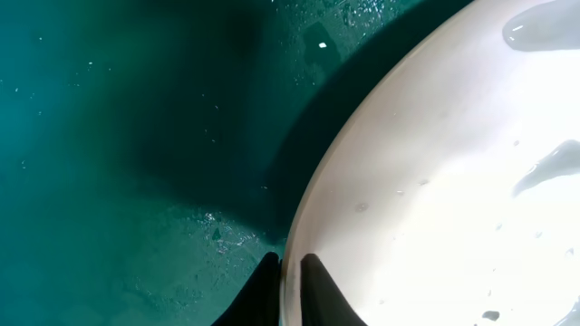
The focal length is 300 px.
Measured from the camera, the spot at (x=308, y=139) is 93 millimetres away.
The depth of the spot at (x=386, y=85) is 87 millimetres.
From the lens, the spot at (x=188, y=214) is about 98 millimetres away.
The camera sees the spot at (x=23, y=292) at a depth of 103 millimetres.
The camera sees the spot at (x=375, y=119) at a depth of 90 millimetres.
